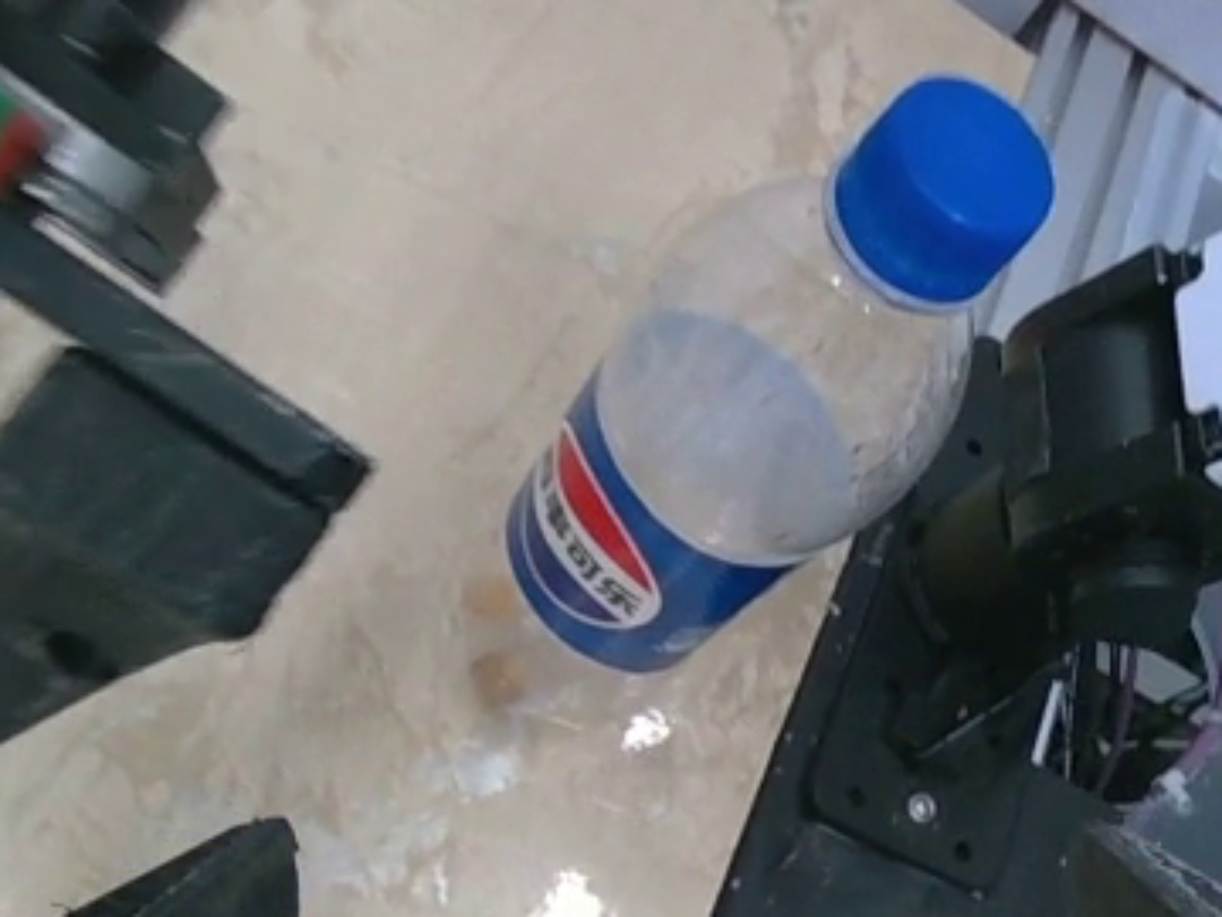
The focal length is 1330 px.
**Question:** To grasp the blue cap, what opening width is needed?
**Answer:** Approx. 2.9 cm

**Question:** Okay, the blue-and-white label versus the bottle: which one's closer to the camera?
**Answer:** The bottle

